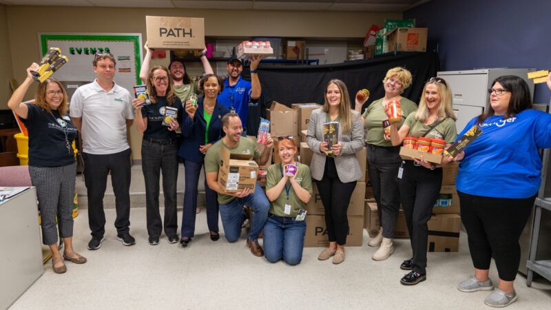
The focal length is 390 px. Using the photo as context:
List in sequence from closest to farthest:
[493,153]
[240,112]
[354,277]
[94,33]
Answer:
[493,153] < [354,277] < [240,112] < [94,33]

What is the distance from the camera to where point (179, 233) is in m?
3.61

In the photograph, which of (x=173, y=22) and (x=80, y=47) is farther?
(x=80, y=47)

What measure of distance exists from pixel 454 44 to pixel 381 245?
2686 mm

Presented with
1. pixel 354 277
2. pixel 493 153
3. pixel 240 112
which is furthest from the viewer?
pixel 240 112

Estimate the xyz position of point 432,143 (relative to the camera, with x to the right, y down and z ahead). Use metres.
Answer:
(1.00, -0.07, 2.46)

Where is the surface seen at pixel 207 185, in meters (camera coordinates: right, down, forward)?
(-0.58, 0.26, 3.32)

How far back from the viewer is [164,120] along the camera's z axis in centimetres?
303

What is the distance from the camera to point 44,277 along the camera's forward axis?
110 inches

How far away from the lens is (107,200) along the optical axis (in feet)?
14.3

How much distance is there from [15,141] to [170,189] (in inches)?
99.0

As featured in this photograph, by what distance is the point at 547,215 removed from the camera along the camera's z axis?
106 inches

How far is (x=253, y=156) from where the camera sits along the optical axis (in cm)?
319

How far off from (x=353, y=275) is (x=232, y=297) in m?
0.91

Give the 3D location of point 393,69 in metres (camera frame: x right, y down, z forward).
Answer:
(0.90, -0.65, 2.96)

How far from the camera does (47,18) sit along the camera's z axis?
5.54 m

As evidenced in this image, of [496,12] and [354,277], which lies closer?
[354,277]

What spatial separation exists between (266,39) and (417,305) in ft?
14.3

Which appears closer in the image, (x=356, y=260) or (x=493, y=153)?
(x=493, y=153)

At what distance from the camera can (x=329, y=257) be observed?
313 cm

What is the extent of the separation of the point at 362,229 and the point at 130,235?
203cm

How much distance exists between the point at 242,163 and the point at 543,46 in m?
2.65

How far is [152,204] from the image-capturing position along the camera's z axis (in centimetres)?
330
